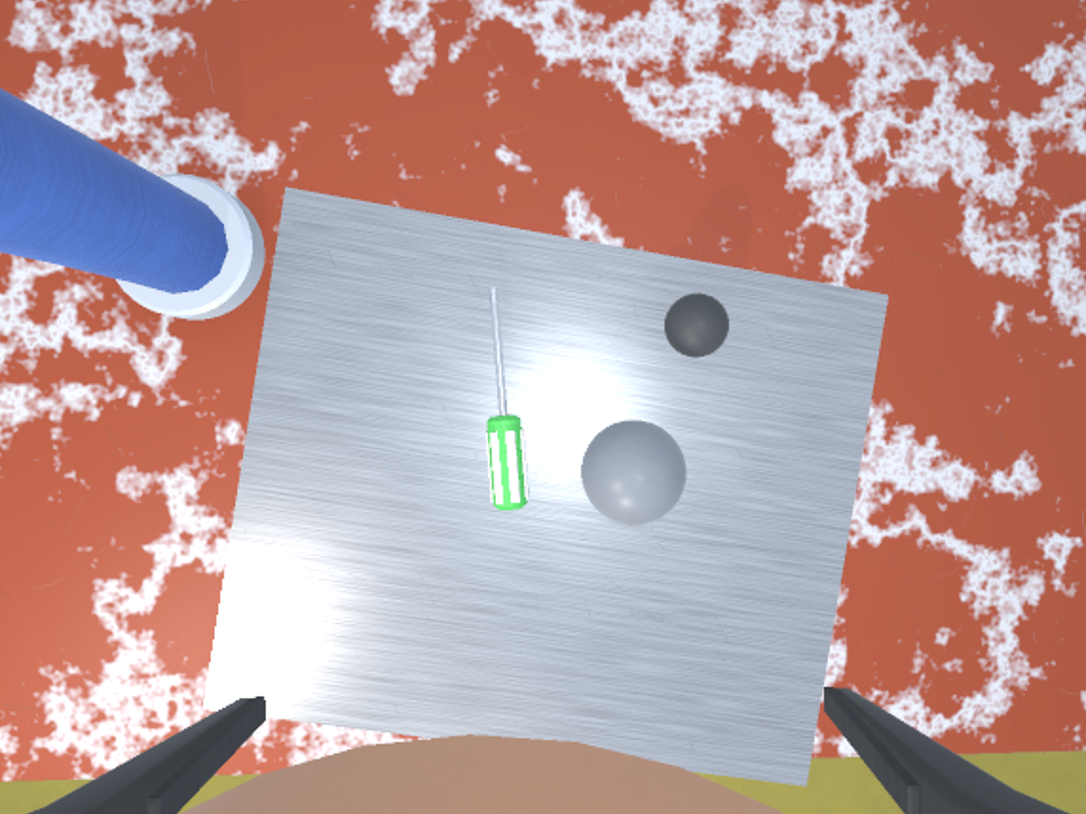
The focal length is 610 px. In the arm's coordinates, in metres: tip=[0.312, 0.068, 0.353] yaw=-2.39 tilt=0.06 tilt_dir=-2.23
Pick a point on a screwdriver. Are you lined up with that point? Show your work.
Screwdriver: pixel (505, 437)
Spot straight below the gripper: (542, 480)
Offset right in the picture ≈ -0.023 m
Offset up in the picture ≈ 0.031 m
Picture right, in the arm's axes = (cos(yaw), sin(yaw)) = (cos(-2.39), sin(-2.39)) = (-0.731, -0.683)
Picture up, in the arm's axes = (-sin(yaw), cos(yaw)) = (0.683, -0.731)
Move = offset right × picture right + offset up × picture up = -0.023 × (-0.731, -0.683) + 0.031 × (0.683, -0.731) = (0.038, -0.007) m
New position = tip + move = (0.312, 0.068) + (0.038, -0.007) = (0.350, 0.061) m
Distance to move = √(0.038² + (-0.007)²) = 0.039 m
Lined up (within 0.02 m)? 0.039 ≥ 0.02, so no
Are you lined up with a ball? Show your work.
Ball: pixel (633, 473)
Spot straight below the gripper: (542, 480)
Offset right in the picture ≈ 0.053 m
Offset up in the picture ≈ 0.011 m
Picture right, in the arm's axes = (cos(yaw), sin(yaw)) = (cos(-2.39), sin(-2.39)) = (-0.731, -0.683)
Picture up, in the arm's axes = (-sin(yaw), cos(yaw)) = (0.683, -0.731)
Move = offset right × picture right + offset up × picture up = 0.053 × (-0.731, -0.683) + 0.011 × (0.683, -0.731) = (-0.031, -0.044) m
New position = tip + move = (0.312, 0.068) + (-0.031, -0.044) = (0.281, 0.024) m
Distance to move = √((-0.031)² + (-0.044)²) = 0.054 m
Lined up (within 0.02 m)? 0.054 ≥ 0.02, so no
